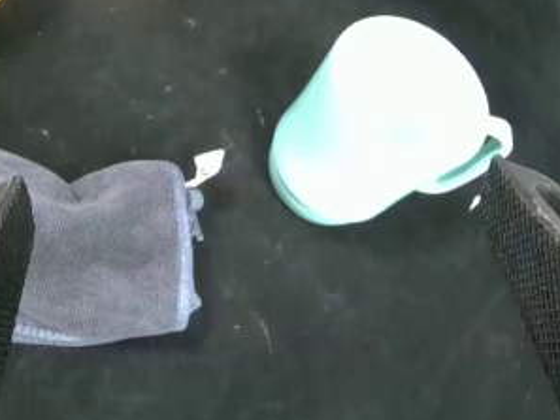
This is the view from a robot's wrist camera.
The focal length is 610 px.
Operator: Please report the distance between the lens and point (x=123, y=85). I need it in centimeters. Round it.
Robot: 32 cm.
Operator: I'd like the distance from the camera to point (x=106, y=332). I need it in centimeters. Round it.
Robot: 25 cm.
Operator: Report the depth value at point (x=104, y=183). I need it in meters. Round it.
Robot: 0.26 m.
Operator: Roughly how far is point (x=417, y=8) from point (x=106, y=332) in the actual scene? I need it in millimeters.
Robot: 324 mm.
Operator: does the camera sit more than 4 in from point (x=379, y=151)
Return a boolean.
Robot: True
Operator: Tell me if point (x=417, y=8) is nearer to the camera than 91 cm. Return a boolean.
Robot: True
